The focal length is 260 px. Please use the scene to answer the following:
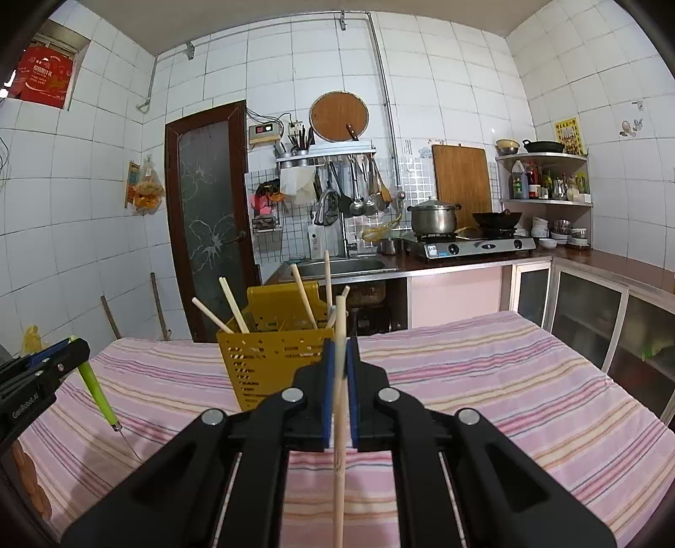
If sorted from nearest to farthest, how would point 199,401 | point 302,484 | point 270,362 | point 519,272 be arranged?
point 302,484 < point 270,362 < point 199,401 < point 519,272

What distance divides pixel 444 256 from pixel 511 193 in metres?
1.028

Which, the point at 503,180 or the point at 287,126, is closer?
the point at 287,126

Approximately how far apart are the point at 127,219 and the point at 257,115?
1146 millimetres

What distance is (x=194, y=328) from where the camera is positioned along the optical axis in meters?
1.738

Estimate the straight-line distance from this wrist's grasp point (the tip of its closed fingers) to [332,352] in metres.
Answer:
0.018

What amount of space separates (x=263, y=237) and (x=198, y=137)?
90.0 centimetres

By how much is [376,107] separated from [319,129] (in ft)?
1.350

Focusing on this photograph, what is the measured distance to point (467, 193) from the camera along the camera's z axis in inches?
61.20

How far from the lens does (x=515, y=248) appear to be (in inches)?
45.13

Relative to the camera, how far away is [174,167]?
1.463 meters

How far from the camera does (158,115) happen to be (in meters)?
1.340

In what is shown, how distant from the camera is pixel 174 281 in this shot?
1645 millimetres

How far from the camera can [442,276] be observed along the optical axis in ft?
3.682

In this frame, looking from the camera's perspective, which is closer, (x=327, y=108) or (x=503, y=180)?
(x=327, y=108)

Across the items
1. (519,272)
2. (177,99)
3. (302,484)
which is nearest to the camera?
(302,484)

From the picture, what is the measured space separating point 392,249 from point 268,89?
1365 millimetres

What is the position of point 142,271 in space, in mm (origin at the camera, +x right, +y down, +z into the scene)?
(-1424, -41, 1502)

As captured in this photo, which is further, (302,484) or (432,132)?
(432,132)

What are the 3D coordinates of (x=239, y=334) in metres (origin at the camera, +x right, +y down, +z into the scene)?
(-0.121, 0.071, 0.298)

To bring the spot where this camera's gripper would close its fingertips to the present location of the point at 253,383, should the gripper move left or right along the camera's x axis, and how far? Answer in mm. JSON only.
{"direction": "left", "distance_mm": 116}

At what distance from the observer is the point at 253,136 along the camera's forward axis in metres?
1.422

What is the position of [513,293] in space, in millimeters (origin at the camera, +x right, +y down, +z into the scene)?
(909, 85, 1132)

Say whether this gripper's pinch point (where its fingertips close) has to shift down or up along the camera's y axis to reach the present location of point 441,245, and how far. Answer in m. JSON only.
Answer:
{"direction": "up", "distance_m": 0.183}

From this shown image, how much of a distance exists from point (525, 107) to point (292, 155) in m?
2.004

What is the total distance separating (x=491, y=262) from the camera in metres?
1.082

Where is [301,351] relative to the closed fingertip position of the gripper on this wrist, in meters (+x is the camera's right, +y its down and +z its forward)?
(-0.045, 0.052, 0.171)
